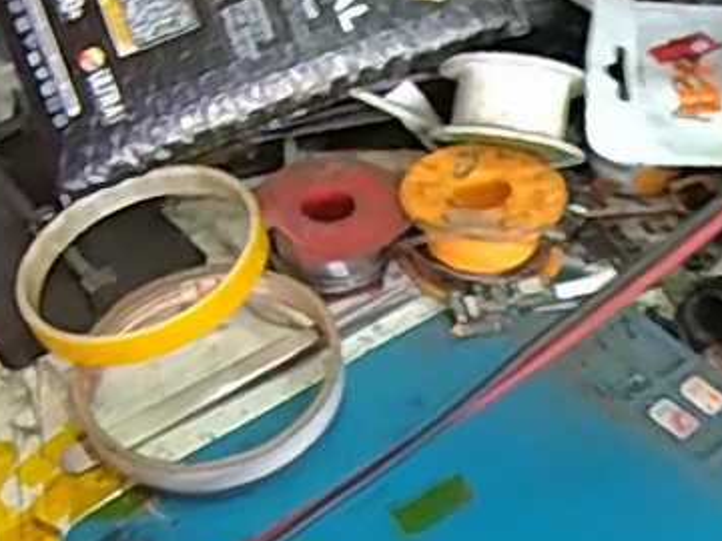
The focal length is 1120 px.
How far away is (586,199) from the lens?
410mm

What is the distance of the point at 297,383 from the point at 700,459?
12.2 cm

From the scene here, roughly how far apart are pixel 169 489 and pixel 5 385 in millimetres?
75

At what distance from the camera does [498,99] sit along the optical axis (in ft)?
1.272

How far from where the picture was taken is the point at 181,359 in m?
0.368

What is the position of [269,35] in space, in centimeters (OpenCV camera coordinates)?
(-3.1, -8.1, 38.1)

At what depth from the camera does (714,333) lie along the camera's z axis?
35.7 centimetres

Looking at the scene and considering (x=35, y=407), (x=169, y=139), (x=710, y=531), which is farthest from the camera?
(x=169, y=139)

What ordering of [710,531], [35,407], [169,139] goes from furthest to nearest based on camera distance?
[169,139] > [35,407] > [710,531]

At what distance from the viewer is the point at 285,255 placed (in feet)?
1.270

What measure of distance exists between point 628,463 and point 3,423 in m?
0.191

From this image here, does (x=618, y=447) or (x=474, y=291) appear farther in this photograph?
(x=474, y=291)

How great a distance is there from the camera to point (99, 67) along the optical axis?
383 mm

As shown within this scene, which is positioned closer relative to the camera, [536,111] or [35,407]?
[35,407]

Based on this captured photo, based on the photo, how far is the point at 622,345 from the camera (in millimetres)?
364

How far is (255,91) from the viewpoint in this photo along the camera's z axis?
387 millimetres

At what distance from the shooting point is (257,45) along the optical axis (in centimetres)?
38.1

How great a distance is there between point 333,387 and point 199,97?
4.61 inches

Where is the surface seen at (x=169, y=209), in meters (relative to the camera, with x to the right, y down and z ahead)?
(-0.073, -0.023, 0.424)

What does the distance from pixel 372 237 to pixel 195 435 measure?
3.39 inches

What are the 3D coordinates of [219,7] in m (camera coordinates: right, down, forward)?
(-0.049, -0.091, 0.381)

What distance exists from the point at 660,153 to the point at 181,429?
181mm

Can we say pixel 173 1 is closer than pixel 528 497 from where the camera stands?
No
